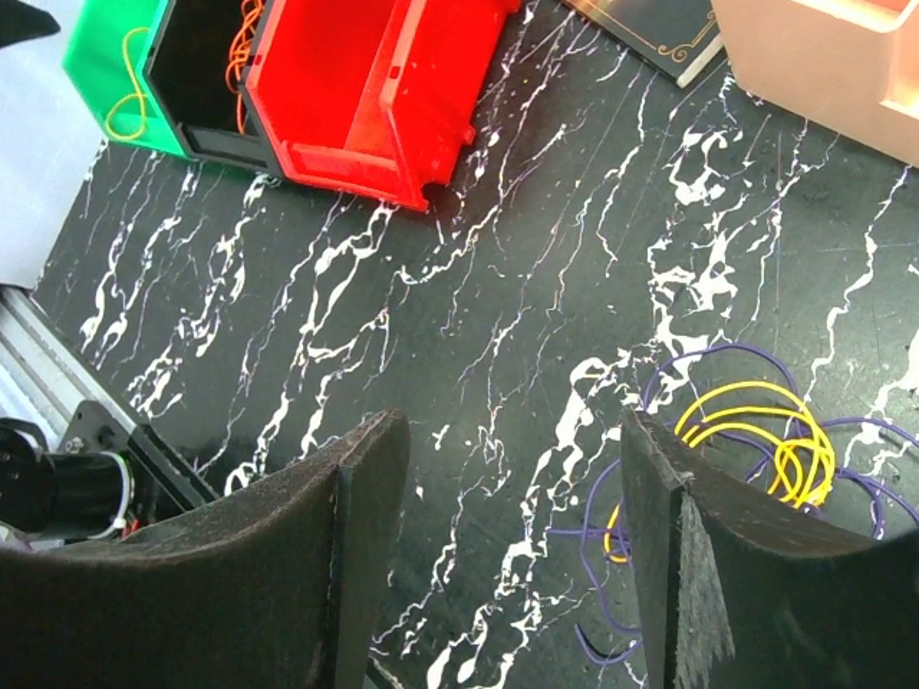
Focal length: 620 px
left/right shift for the book: 3.3 inches to the right.
the red bin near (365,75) L-R distance from jaws: 4.4 inches to the left.
range to the book: 13.0 inches.
